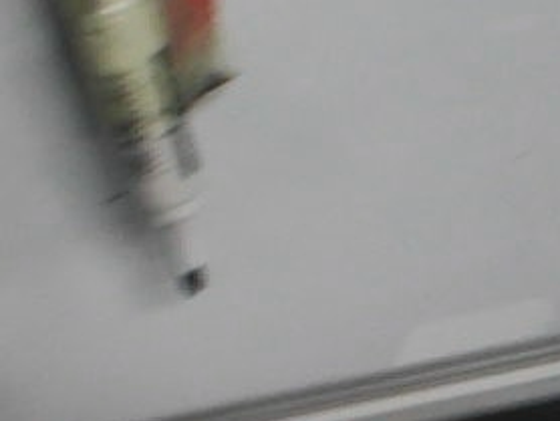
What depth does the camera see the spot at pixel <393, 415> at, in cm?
About 26.8 cm.
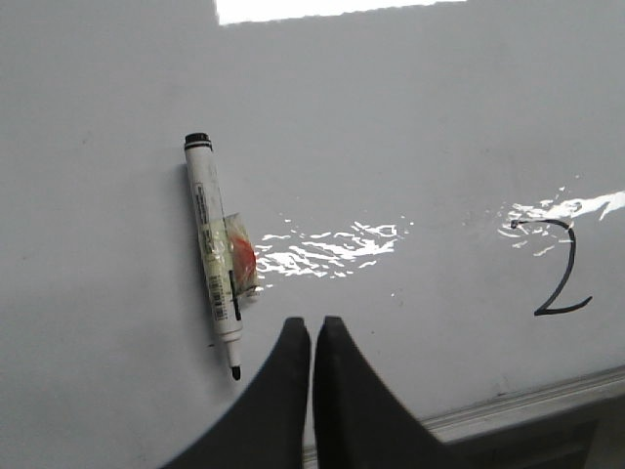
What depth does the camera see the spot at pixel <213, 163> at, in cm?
About 27.3 cm.
